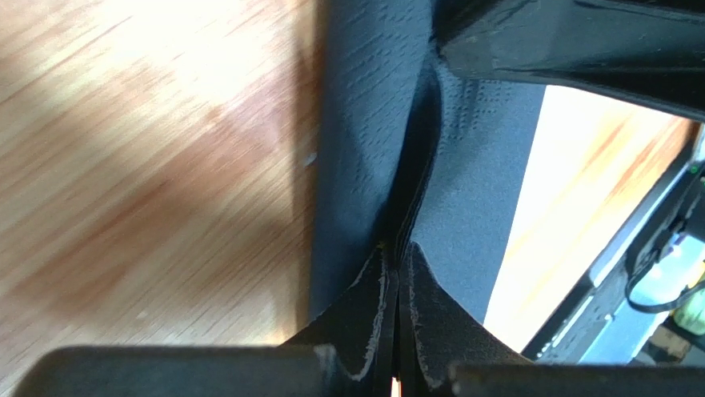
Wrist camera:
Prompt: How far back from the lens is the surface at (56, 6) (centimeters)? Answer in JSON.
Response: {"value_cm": 7.2}

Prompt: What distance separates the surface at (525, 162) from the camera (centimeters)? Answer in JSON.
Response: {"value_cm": 18.4}

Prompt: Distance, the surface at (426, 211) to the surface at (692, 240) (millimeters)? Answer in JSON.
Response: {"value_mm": 432}

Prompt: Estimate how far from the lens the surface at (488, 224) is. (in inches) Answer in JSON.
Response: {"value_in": 7.4}

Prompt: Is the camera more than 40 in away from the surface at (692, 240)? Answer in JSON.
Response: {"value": false}

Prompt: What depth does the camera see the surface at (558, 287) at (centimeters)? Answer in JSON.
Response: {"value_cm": 31.7}

